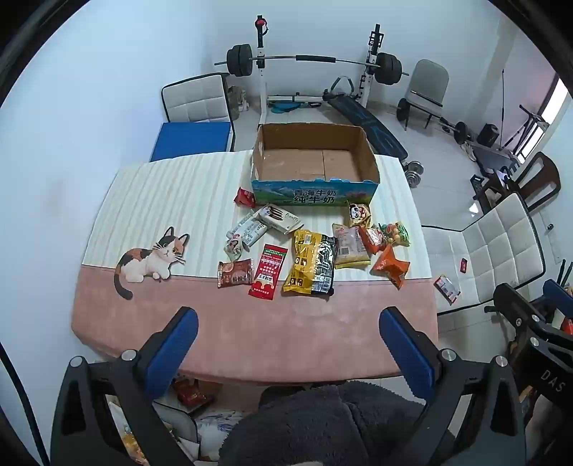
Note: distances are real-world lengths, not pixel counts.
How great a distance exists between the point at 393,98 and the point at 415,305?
2269 mm

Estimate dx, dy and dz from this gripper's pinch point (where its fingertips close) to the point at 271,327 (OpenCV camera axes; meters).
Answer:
(-0.032, 0.135, 0.288)

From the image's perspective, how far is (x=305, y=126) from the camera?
0.543 metres

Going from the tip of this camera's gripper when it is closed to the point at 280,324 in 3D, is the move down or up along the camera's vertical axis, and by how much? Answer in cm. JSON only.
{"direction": "down", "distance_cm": 13.0}

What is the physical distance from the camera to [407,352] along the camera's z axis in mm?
81

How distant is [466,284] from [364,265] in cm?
66.4

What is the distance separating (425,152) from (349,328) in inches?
78.88

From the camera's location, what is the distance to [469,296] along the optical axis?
68.5 cm

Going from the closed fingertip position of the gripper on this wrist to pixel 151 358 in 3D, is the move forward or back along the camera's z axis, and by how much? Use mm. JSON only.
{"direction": "back", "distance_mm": 63}

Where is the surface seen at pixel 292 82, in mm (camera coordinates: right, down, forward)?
(44, -1500, 1671)

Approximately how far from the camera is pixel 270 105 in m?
1.902

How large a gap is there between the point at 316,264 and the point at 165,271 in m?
0.355

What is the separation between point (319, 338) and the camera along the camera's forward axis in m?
0.407

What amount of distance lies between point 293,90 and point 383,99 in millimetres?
949

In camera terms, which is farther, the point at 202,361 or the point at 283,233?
the point at 283,233

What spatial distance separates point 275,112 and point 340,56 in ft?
2.805

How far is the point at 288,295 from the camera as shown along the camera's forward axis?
17.58 inches

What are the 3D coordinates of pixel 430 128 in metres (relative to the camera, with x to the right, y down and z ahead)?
(1.613, -1.278, 1.844)

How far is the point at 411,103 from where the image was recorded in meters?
1.427

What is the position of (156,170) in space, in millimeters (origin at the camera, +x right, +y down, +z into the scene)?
(-436, -242, 613)

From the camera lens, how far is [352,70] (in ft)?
4.844

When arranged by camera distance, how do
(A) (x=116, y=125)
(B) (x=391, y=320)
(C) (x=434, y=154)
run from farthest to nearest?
(C) (x=434, y=154), (A) (x=116, y=125), (B) (x=391, y=320)

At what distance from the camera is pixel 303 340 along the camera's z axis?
407 mm

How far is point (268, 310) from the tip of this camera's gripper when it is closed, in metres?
0.322

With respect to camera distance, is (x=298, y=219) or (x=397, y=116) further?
(x=397, y=116)

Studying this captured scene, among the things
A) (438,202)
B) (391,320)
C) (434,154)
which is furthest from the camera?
(434,154)

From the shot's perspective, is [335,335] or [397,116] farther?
[397,116]
